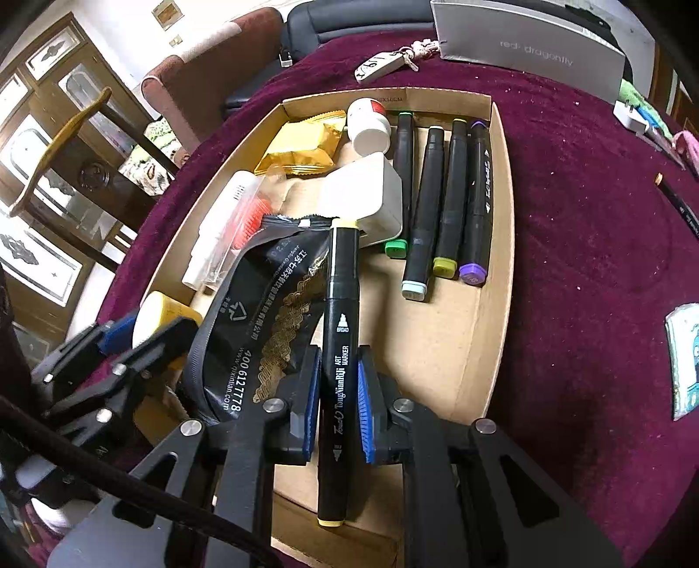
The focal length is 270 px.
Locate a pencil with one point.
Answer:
[677, 206]

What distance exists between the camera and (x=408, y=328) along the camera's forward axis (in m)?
0.131

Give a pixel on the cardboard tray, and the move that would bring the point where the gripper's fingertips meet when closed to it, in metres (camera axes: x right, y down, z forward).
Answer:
[498, 245], offset (0.079, -0.057, -0.014)

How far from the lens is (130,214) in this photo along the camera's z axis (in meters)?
0.588

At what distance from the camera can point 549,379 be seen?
0.100 m

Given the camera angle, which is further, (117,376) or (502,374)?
(502,374)

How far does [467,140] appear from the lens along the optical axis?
15.9cm

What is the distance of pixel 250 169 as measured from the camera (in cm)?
21.2

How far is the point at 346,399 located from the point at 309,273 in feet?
0.196

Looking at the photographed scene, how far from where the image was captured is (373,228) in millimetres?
131

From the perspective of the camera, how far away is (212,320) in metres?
0.104

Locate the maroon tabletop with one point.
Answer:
(590,262)

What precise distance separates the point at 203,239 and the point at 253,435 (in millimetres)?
151

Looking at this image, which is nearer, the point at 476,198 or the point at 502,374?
the point at 502,374

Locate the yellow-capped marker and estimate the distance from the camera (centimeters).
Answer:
(339, 372), 10.3 centimeters

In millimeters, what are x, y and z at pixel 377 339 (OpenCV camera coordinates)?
(21, 26, 133)

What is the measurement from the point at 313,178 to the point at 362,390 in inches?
6.46

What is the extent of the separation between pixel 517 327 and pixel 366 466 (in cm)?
10.3

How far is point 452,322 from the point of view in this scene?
12.5cm

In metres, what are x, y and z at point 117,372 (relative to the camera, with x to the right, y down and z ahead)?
(-0.096, 0.037, 0.085)

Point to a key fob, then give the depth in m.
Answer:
[380, 64], 0.252 m

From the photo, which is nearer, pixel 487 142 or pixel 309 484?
pixel 309 484
